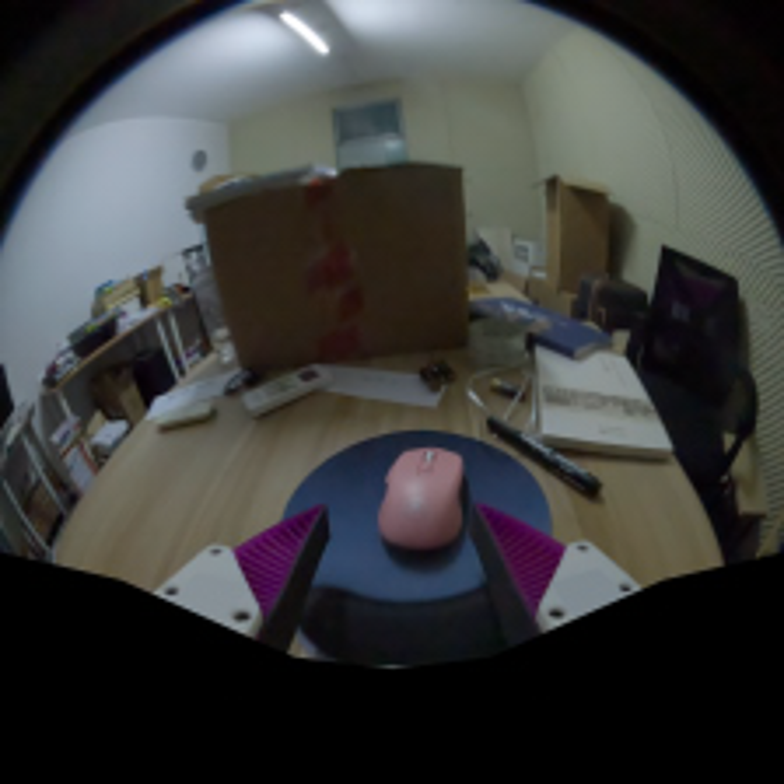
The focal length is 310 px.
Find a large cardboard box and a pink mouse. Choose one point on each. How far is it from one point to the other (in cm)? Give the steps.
Large cardboard box: pixel (334, 264), depth ≈ 43.0 cm
Pink mouse: pixel (421, 502), depth ≈ 20.7 cm
Difference across the image ≈ 29.1 cm
Depth difference = 43.0 − 20.7 = 22.3 cm
Straight-line distance = √(difference across the image² + depth difference²) = √(29.1² + 22.3²) = 36.7 cm
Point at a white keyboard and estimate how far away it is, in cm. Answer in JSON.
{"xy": [327, 386], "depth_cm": 44.8}
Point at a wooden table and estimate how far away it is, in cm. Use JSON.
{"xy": [211, 474], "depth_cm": 30.1}
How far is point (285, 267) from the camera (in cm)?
42.5
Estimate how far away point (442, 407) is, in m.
0.375
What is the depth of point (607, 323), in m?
1.345
